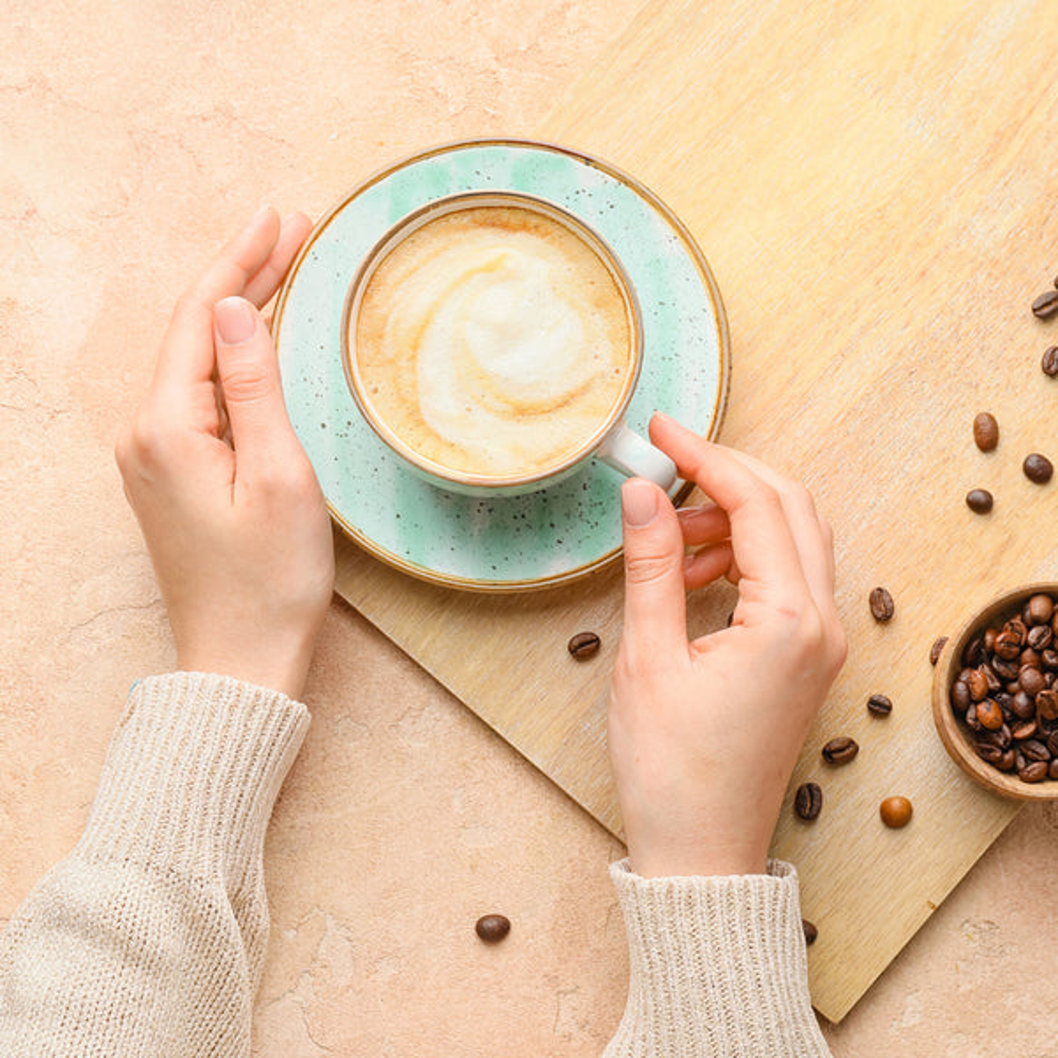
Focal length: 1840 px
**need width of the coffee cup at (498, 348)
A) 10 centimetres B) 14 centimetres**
A

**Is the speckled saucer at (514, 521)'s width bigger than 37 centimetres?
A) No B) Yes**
A

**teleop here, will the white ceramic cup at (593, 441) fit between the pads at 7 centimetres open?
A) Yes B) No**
B

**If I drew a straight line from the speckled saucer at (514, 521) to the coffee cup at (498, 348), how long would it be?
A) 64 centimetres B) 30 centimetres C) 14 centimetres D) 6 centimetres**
D

